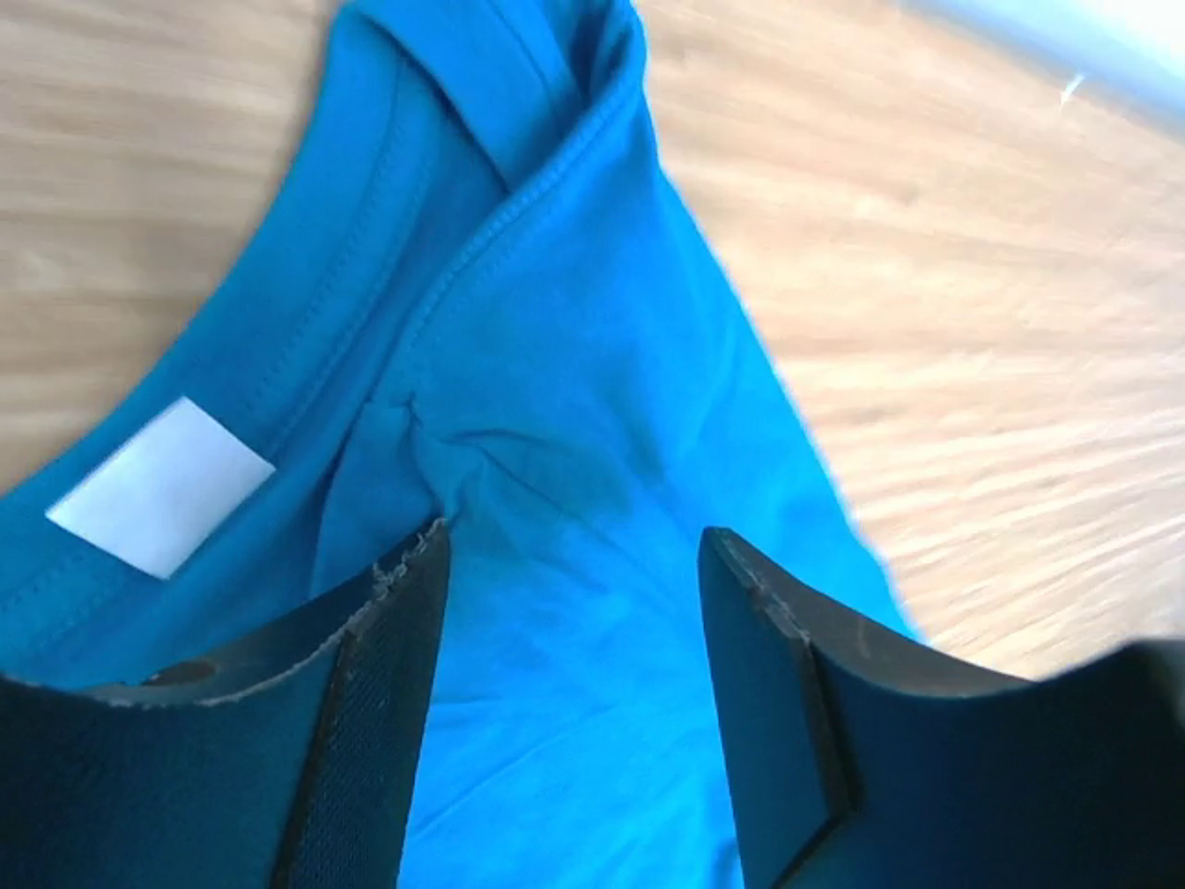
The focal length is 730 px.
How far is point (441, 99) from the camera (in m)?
0.135
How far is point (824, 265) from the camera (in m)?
0.206
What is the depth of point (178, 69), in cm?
11.2
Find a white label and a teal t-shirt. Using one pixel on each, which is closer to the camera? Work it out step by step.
White label: pixel (162, 488), depth ≈ 11.8 cm
Teal t-shirt: pixel (554, 373), depth ≈ 15.5 cm
Depths: 11.8 < 15.5
Answer: white label
